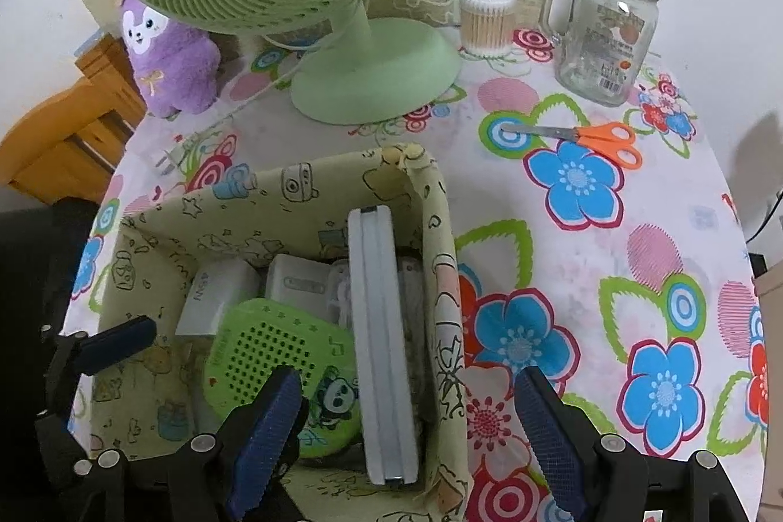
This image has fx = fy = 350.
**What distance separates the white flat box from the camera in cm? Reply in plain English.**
Around 13.8 cm.

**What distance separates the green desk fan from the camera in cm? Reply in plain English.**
Around 28.6 cm.

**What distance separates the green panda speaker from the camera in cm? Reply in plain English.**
Around 17.2 cm.

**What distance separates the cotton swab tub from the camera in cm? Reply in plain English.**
Around 26.3 cm.

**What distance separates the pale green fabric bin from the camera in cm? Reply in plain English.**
Around 12.4 cm.

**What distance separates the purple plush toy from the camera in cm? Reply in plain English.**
Around 27.1 cm.

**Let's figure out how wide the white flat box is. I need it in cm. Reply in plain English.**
2.0 cm

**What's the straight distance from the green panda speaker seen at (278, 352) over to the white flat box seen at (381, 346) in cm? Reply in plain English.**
About 6.7 cm apart.

